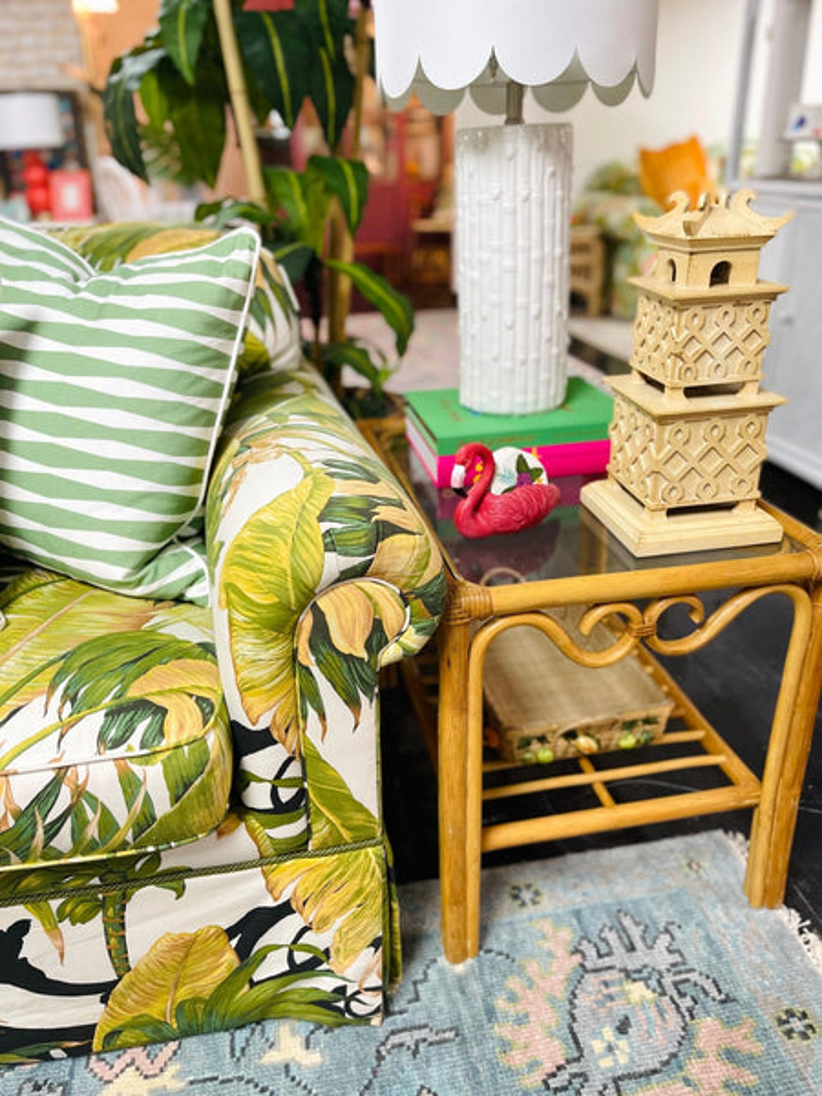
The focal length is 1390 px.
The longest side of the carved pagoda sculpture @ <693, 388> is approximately 47 cm.
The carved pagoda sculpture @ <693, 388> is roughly 22 cm across.
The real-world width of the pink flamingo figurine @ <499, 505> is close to 14 cm.
